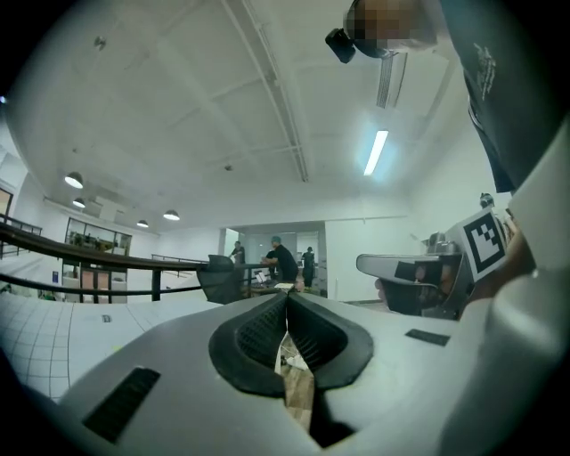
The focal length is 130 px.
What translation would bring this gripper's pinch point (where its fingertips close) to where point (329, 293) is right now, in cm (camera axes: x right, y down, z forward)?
(102.8, 153.6, 282.2)

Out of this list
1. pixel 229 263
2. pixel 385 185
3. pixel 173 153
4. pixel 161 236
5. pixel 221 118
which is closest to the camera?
pixel 229 263

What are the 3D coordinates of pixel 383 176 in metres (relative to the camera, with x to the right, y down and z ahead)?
(2.680, -1.387, 3.129)

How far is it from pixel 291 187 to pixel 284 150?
1.052m

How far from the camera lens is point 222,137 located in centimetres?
235.1

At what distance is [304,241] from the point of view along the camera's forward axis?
4.969 m

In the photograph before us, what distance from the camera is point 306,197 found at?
3.488 metres

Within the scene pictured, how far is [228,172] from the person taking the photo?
11.372 ft

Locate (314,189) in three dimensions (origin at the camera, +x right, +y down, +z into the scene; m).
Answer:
(0.760, -1.008, 3.484)

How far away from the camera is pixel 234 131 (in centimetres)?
223.9

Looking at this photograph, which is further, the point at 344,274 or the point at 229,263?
the point at 344,274

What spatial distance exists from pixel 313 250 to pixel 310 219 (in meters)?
1.859

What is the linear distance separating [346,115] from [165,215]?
495.5 centimetres

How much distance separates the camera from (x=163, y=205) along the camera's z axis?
13.146 ft

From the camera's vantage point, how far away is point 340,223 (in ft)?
10.468

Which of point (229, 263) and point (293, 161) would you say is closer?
point (229, 263)

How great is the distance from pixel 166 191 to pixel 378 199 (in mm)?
6508

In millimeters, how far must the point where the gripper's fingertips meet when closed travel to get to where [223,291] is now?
1282

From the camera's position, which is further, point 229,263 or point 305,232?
point 305,232

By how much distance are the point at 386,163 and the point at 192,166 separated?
16.701ft

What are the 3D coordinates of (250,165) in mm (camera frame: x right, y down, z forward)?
(-922, -1597, 3242)

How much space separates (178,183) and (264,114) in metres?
3.453

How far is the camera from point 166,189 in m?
3.548

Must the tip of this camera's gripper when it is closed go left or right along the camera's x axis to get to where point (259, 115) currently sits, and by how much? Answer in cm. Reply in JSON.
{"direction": "left", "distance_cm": 48.0}

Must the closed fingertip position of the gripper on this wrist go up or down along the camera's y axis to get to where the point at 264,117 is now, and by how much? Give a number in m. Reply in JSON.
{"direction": "up", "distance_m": 2.016}

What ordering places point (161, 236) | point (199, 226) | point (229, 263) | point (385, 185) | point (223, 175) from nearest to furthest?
point (229, 263) → point (385, 185) → point (223, 175) → point (199, 226) → point (161, 236)

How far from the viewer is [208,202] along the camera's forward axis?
13.715 feet
